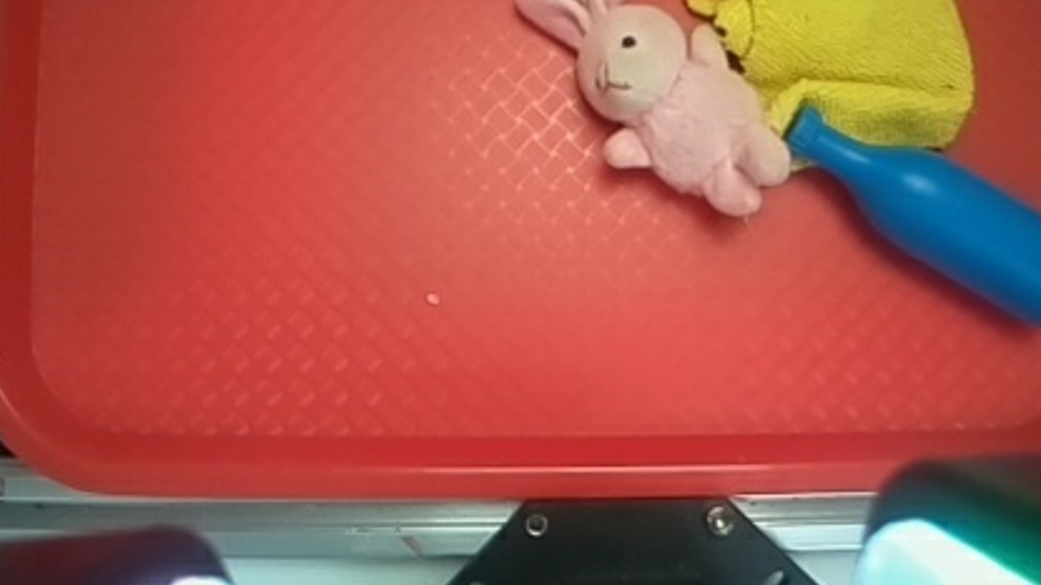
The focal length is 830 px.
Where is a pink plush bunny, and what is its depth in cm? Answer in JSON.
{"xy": [653, 84], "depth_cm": 25.4}
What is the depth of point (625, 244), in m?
0.29
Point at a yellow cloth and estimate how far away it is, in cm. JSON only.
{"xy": [859, 16], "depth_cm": 26.9}
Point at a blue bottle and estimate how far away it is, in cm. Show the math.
Pixel: (954, 217)
Endpoints: (916, 259), (967, 170)
Span in the image = √((967 − 916)² + (259 − 170)²) = 103 px
Physical span ≈ 3.3 cm
Depth = focal length × physical span / span in the image = 830 × 3.3 / 103 = 26.6 cm
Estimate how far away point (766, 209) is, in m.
0.29
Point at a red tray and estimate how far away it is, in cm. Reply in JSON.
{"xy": [307, 327], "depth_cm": 28.5}
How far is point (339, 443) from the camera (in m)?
0.28
